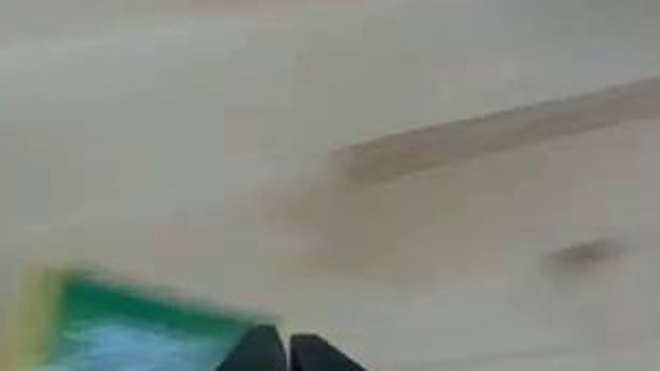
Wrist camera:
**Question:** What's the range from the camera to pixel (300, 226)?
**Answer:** 0.190 m.

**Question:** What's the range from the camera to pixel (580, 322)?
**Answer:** 0.214 m.

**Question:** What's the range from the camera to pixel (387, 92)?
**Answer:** 0.210 m.

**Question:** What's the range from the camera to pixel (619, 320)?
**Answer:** 0.219 m.

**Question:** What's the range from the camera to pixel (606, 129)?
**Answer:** 0.234 m.

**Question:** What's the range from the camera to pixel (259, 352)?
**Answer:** 0.095 m.

